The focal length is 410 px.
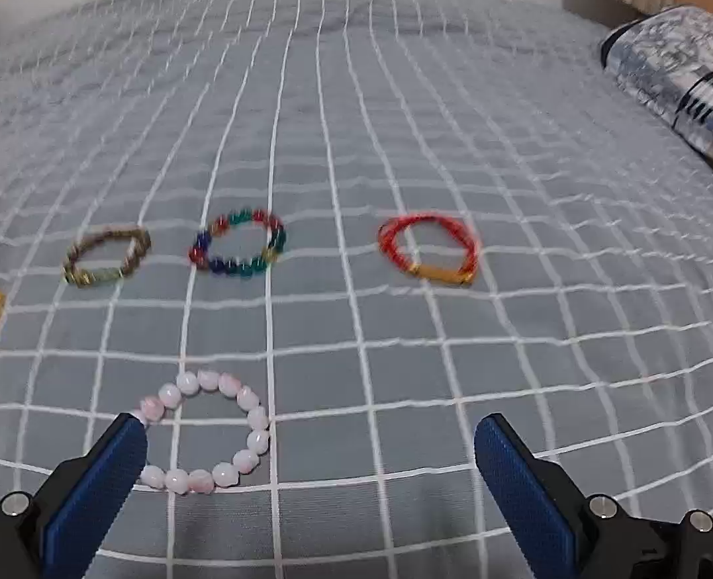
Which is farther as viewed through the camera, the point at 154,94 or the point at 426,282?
the point at 154,94

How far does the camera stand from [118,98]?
0.467 meters

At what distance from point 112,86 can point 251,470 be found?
613 mm

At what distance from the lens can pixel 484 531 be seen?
0.539ft

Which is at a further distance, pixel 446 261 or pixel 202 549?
pixel 446 261

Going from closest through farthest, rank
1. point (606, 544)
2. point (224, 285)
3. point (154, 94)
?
point (606, 544) → point (224, 285) → point (154, 94)

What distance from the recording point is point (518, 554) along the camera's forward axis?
158 mm

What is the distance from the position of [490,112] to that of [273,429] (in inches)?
18.02

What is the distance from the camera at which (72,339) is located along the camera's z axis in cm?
20.5

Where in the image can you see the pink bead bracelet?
(208, 442)

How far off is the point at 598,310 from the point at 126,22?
100.9cm

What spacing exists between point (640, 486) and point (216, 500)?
0.236m

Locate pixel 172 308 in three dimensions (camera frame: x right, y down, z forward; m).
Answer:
(-0.110, 0.011, 0.228)

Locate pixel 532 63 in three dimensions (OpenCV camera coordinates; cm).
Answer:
(35.1, -43.8, 65.2)

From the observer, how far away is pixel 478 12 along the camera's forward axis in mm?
746

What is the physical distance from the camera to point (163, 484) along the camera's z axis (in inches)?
6.35

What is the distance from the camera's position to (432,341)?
231mm

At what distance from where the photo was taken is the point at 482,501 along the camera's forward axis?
0.174 meters
